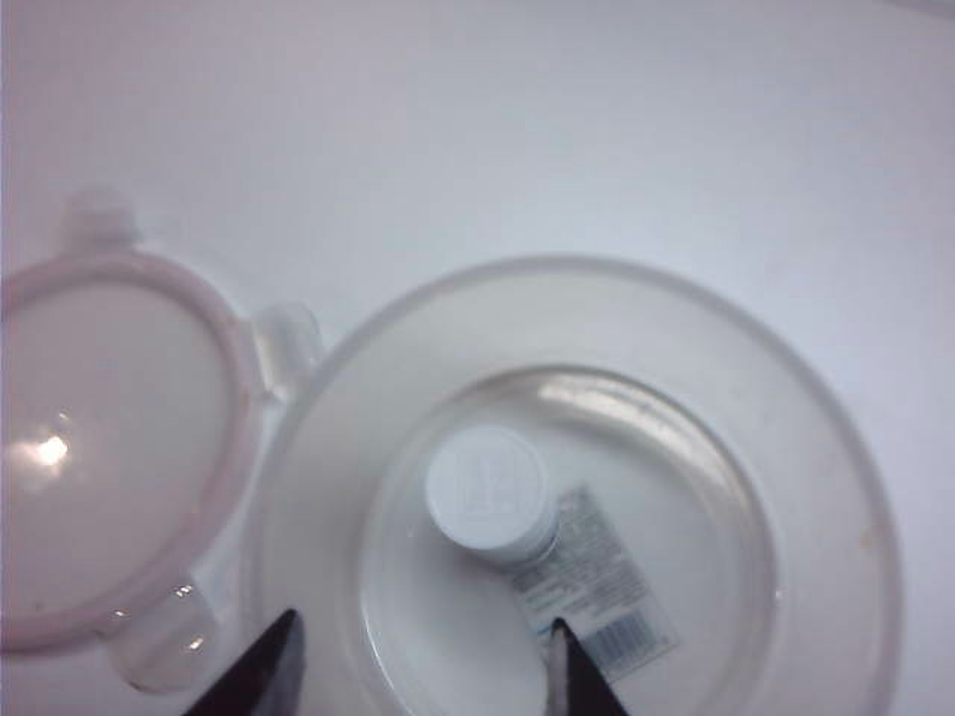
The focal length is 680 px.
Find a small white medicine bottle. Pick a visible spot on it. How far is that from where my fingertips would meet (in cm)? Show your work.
Where the fingertips would meet: pixel (422, 620), depth ≈ 9.6 cm
Small white medicine bottle: pixel (500, 500), depth ≈ 17.0 cm
Ahead = object depth − fingertip depth = 17.0 − 9.6 = 7.4 cm
Right of the fingertips ≈ 1.3 cm
Down from the fingertips ≈ -0.1 cm
Distance = √(ahead² + right² + down²) = √(7.4² + 1.3² + (-0.1)²) = 7.5 cm
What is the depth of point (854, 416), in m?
0.228
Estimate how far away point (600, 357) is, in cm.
24.8
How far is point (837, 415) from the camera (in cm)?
22.8
